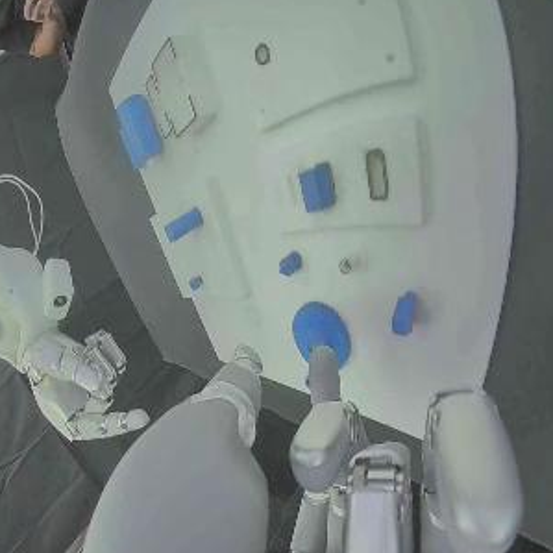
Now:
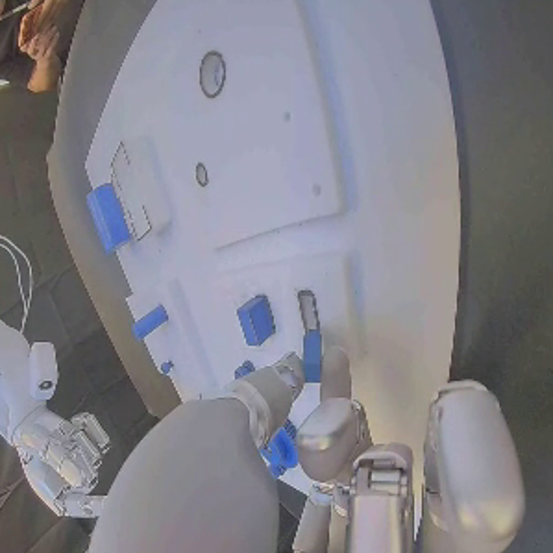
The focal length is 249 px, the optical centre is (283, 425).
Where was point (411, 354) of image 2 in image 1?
[478, 215]
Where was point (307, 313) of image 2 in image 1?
[375, 177]
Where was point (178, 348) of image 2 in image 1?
[211, 254]
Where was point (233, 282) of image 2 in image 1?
[289, 159]
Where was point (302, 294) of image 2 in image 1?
[370, 155]
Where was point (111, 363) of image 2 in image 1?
[125, 317]
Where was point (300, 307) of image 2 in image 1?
[367, 171]
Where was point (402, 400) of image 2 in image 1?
[467, 268]
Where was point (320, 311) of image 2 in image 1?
[389, 173]
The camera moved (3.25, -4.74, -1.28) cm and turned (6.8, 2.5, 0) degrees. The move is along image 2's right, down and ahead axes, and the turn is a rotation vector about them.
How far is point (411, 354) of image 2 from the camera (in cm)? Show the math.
In image 1: (478, 215)
Lens distortion: too large to triangulate
Depth by eye ≈ 11.7 cm
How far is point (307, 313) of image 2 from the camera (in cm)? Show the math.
In image 1: (375, 177)
Lens distortion: too large to triangulate
Depth by eye ≈ 13.6 cm
